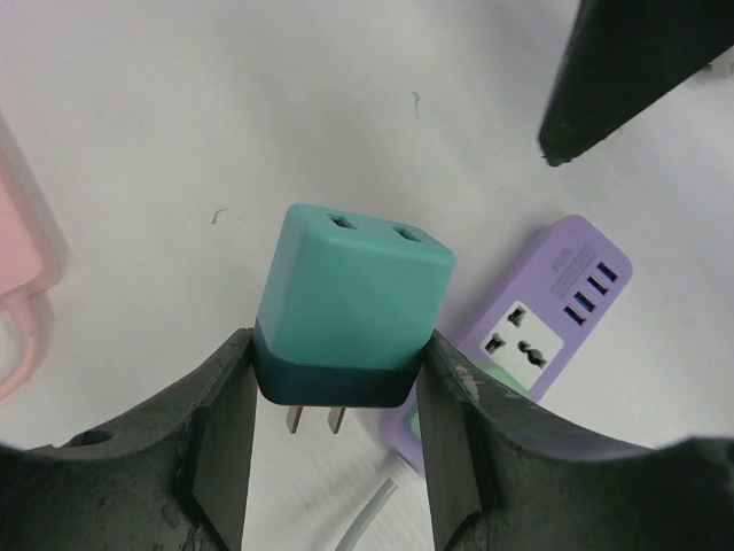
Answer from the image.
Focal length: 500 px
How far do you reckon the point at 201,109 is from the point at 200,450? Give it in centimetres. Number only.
24.4

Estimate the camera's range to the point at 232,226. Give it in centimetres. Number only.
26.9

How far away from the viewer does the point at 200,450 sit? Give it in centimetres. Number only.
7.8

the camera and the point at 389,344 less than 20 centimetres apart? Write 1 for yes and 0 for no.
1

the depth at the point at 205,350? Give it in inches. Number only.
10.0

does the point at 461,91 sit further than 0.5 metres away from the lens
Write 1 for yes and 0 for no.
0

